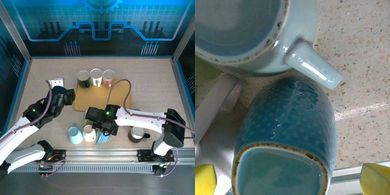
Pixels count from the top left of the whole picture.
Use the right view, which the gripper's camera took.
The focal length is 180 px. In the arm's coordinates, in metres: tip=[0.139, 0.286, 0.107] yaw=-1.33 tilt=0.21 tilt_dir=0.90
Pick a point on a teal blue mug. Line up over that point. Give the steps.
Teal blue mug: pixel (285, 147)
Where the gripper would land: (288, 173)
Gap right in the picture ≈ 0.000 m
Gap up in the picture ≈ 0.020 m
Picture right, in the arm's axes = (cos(yaw), sin(yaw)) = (cos(-1.33), sin(-1.33)) = (0.238, -0.971)
Picture up, in the arm's axes = (-sin(yaw), cos(yaw)) = (0.971, 0.238)
Move = gap right · picture right + gap up · picture up = 0.000 · (0.238, -0.971) + 0.020 · (0.971, 0.238) = (0.019, 0.005) m
New position = tip + move = (0.139, 0.286) + (0.019, 0.005) = (0.158, 0.291) m
Length of the move = √(0.019² + 0.005²) = 0.01965 m
Lined up to begin with (within 0.02 m)? 0.01965 < 0.02, so yes
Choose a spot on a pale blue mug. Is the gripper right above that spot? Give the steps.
Pale blue mug: pixel (231, 31)
Where the gripper would land: (288, 173)
Gap right in the picture ≈ -0.022 m
Gap up in the picture ≈ 0.070 m
Picture right, in the arm's axes = (cos(yaw), sin(yaw)) = (cos(-1.33), sin(-1.33)) = (0.238, -0.971)
Picture up, in the arm's axes = (-sin(yaw), cos(yaw)) = (0.971, 0.238)
Move = gap right · picture right + gap up · picture up = -0.022 · (0.238, -0.971) + 0.070 · (0.971, 0.238) = (0.063, 0.038) m
New position = tip + move = (0.139, 0.286) + (0.063, 0.038) = (0.202, 0.324) m
Length of the move = √(0.063² + 0.038²) = 0.074 m
Lined up (within 0.02 m)? 0.074 ≥ 0.02, so no
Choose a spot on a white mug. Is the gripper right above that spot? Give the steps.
White mug: pixel (200, 120)
Where the gripper would land: (288, 173)
Gap right in the picture ≈ -0.062 m
Gap up in the picture ≈ 0.019 m
Picture right, in the arm's axes = (cos(yaw), sin(yaw)) = (cos(-1.33), sin(-1.33)) = (0.238, -0.971)
Picture up, in the arm's axes = (-sin(yaw), cos(yaw)) = (0.971, 0.238)
Move = gap right · picture right + gap up · picture up = -0.062 · (0.238, -0.971) + 0.019 · (0.971, 0.238) = (0.004, 0.065) m
New position = tip + move = (0.139, 0.286) + (0.004, 0.065) = (0.143, 0.351) m
Length of the move = √(0.004² + 0.065²) = 0.065 m
Lined up (within 0.02 m)? 0.065 ≥ 0.02, so no
